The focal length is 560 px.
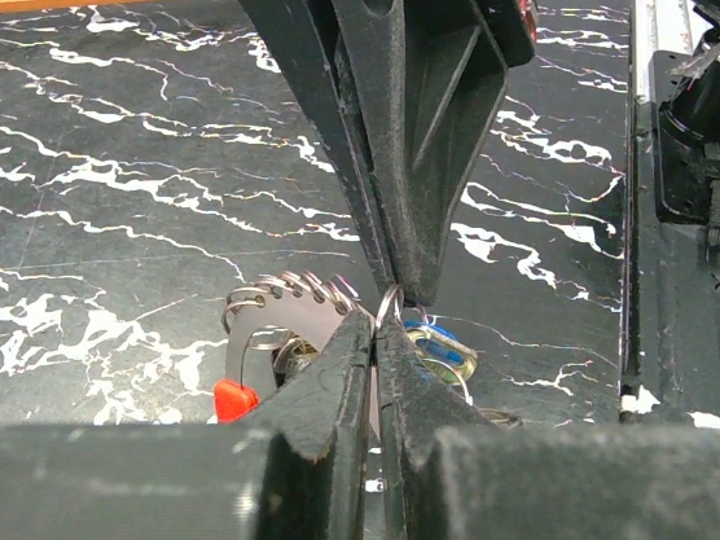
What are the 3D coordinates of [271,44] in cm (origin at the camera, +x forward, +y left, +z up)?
(14.0, 2.2, 5.7)

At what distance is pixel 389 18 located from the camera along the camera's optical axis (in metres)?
0.121

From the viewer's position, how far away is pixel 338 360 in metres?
0.107

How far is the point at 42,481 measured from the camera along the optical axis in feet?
0.105

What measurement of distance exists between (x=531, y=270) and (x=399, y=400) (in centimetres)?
22.8

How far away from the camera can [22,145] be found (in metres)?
0.354

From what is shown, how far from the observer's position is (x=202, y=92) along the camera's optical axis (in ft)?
1.296

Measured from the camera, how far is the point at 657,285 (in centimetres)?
29.5

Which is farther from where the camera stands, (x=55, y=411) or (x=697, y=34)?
(x=697, y=34)

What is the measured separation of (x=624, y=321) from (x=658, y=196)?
0.103 meters

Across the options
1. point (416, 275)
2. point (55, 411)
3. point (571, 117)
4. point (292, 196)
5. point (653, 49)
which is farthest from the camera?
point (653, 49)

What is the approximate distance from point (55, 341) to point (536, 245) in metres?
0.249

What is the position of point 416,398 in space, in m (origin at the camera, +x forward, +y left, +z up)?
(0.088, -0.009, -0.020)

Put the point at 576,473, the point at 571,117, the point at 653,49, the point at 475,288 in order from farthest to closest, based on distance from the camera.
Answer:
the point at 653,49, the point at 571,117, the point at 475,288, the point at 576,473

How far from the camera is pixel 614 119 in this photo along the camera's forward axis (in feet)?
1.275

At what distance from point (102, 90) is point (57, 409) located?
0.246 meters

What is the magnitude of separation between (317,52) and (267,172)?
21.2 cm

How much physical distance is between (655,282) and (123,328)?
275 millimetres

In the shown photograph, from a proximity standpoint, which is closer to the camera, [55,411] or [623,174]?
[55,411]

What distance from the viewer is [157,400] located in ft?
0.806

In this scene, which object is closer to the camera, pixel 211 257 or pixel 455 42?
pixel 455 42

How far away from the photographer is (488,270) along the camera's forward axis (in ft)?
0.974

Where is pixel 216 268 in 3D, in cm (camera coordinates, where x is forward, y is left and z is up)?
(29.4, 7.4, 0.1)
